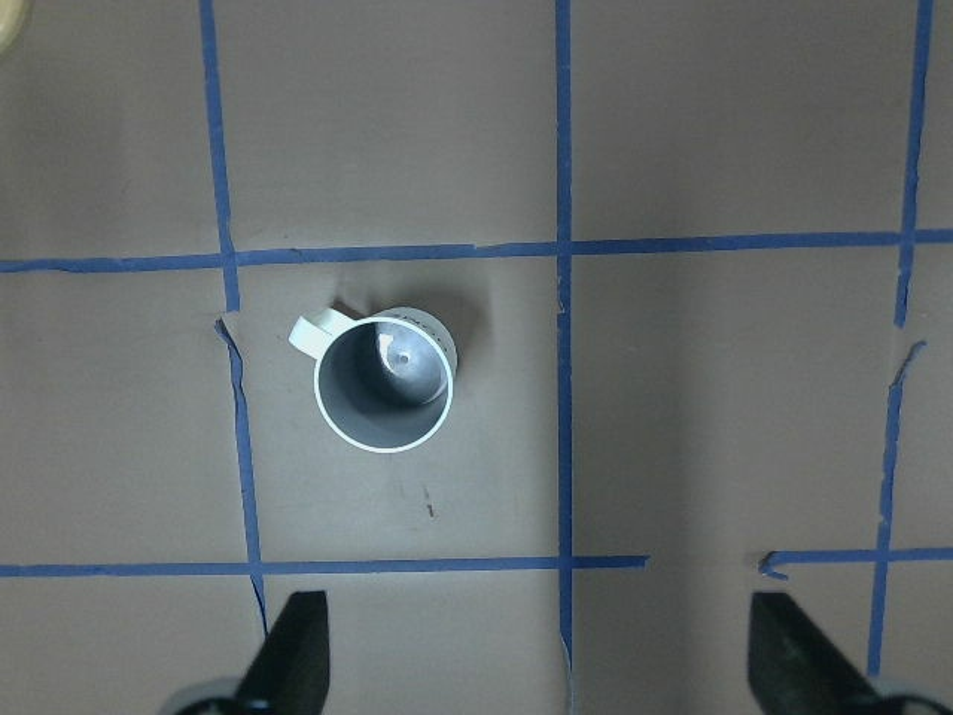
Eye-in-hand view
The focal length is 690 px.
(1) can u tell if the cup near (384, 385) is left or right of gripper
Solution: Left.
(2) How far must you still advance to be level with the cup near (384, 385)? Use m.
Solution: About 0.35 m.
